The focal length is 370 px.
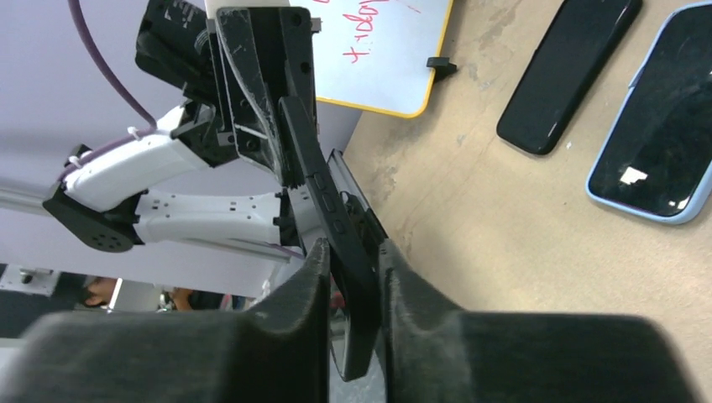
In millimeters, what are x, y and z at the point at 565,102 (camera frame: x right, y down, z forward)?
(182, -94, 325)

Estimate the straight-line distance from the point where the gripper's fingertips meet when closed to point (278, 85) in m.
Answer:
0.145

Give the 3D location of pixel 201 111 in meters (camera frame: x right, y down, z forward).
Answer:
(-0.163, -0.097, 0.367)

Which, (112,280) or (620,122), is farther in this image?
(112,280)

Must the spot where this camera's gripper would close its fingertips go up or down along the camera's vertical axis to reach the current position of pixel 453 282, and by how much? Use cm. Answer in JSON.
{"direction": "down", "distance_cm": 7.0}

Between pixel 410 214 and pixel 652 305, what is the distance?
0.310 m

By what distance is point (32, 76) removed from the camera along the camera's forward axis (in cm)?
60.7

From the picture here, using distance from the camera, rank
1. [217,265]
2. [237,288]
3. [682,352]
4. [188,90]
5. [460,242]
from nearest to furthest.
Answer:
[682,352] < [188,90] < [460,242] < [217,265] < [237,288]

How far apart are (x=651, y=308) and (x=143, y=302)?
1.328 meters

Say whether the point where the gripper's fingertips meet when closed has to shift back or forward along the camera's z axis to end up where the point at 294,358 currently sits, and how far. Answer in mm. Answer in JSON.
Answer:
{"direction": "back", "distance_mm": 100}

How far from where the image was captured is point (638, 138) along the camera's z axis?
26.3cm

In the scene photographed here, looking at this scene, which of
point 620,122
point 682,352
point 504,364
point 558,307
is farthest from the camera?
point 558,307

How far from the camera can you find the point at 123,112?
675 mm

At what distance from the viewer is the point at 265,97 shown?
0.757 ft

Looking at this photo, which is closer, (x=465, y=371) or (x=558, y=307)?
(x=465, y=371)

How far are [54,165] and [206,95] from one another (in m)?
0.582

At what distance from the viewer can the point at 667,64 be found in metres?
0.258

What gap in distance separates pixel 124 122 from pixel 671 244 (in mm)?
817

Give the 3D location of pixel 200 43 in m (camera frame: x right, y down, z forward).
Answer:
(-0.133, -0.134, 0.296)

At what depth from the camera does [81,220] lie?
17.63 inches

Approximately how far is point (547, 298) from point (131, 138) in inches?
18.03

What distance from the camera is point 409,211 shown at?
20.61 inches

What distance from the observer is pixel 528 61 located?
15.41 inches

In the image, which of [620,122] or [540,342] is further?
[620,122]

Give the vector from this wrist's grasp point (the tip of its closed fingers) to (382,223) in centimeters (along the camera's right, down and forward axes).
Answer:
(3.3, 1.1, 43.5)

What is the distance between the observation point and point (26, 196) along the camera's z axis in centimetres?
70.0

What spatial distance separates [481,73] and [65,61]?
26.50 inches
